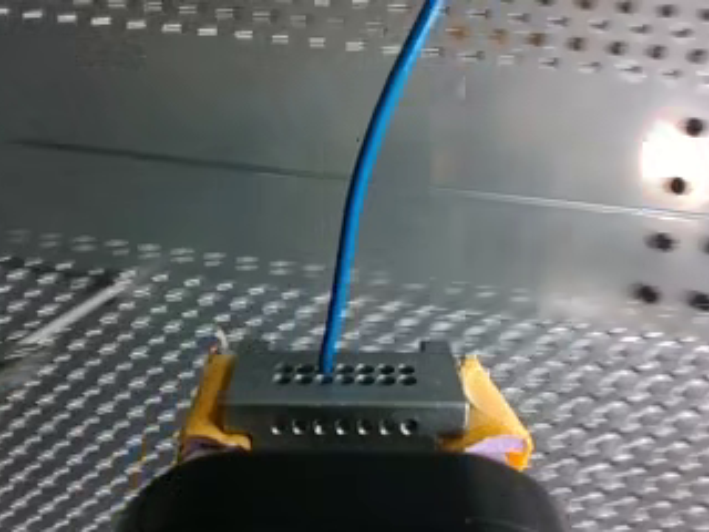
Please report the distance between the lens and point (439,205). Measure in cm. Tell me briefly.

Roughly 37.2 centimetres.

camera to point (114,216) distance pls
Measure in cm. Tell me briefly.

Around 39.0 centimetres.

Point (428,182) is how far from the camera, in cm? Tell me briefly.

About 37.0 centimetres from the camera.

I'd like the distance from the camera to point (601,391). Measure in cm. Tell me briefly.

Close to 39.0 centimetres.

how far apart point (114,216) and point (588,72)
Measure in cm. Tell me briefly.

Looks like 27.3 centimetres.

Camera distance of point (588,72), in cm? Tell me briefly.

Roughly 34.9 centimetres.

